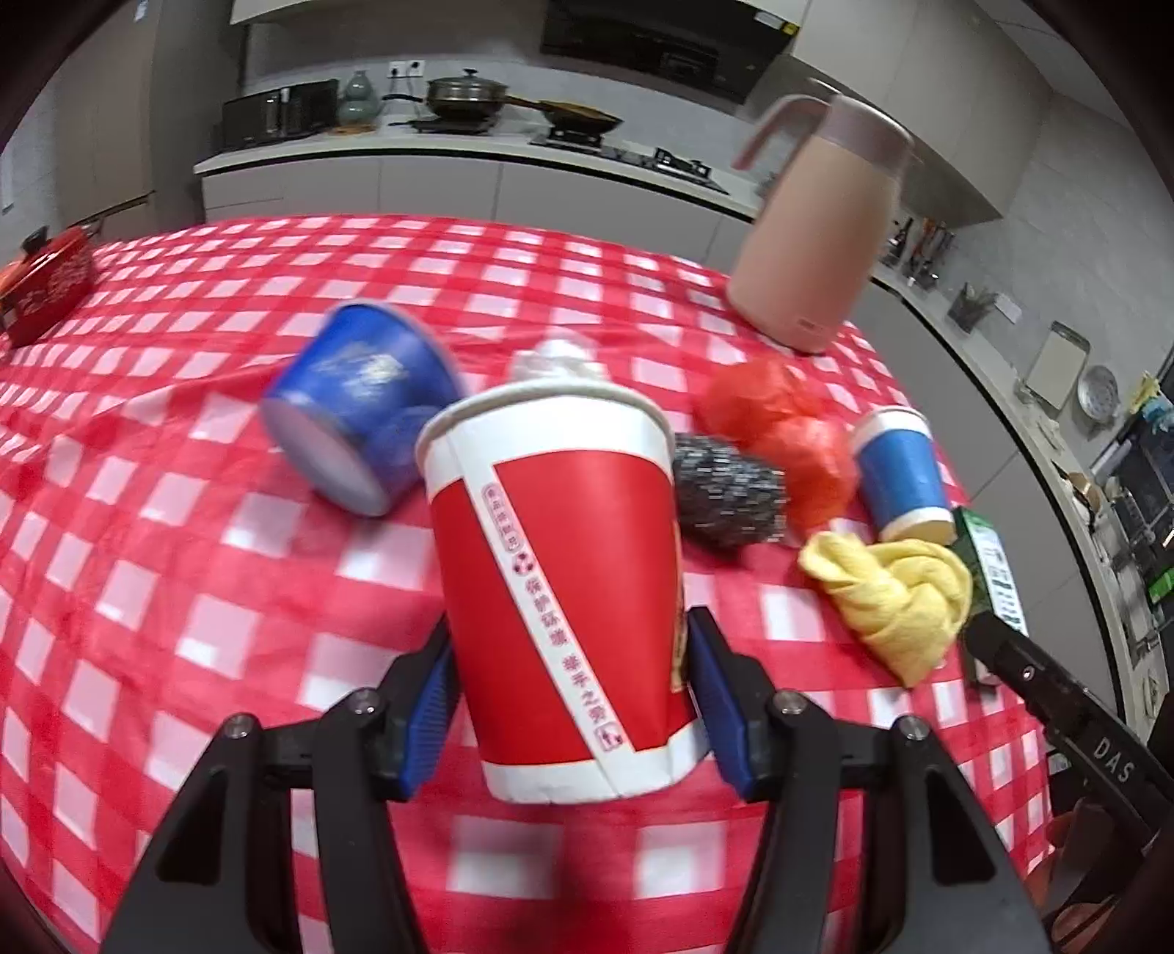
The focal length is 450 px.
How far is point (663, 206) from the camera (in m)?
1.275
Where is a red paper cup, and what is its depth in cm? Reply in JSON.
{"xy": [548, 481], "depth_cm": 9.2}
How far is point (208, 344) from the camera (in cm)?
22.7
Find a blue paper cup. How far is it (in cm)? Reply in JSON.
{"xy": [348, 412], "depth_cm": 13.3}
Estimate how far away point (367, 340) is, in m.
0.142
